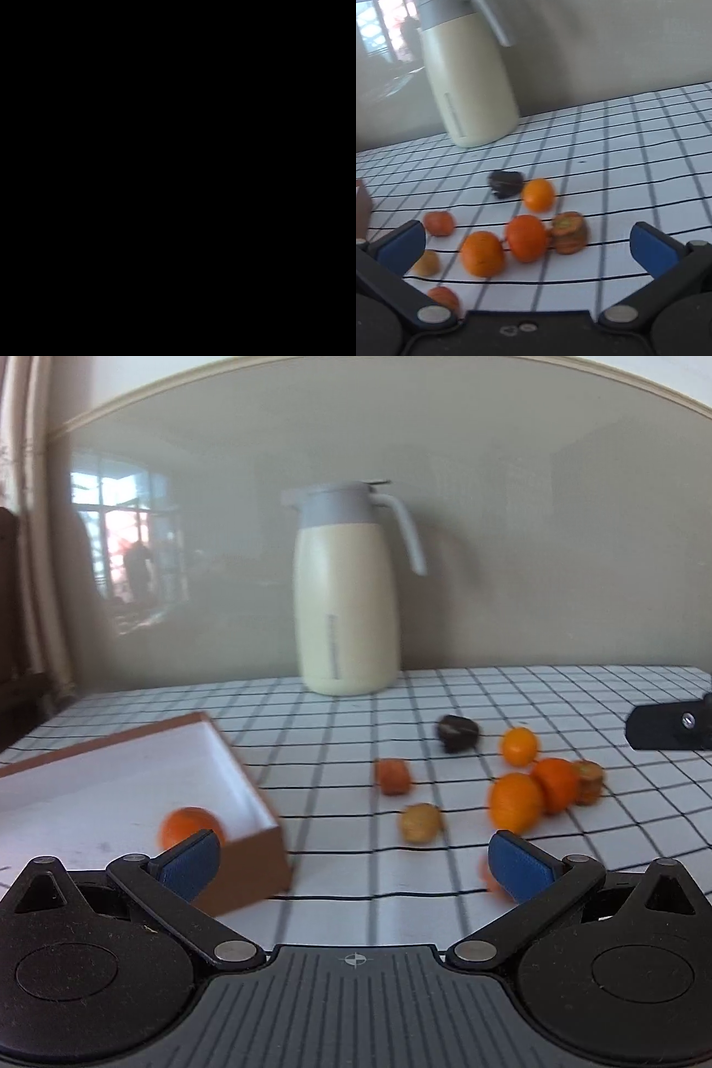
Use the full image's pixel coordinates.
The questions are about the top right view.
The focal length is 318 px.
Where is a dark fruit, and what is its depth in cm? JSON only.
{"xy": [505, 184], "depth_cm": 35.0}
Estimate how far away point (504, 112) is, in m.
0.537
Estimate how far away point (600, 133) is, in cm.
44.8
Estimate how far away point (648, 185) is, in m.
0.304
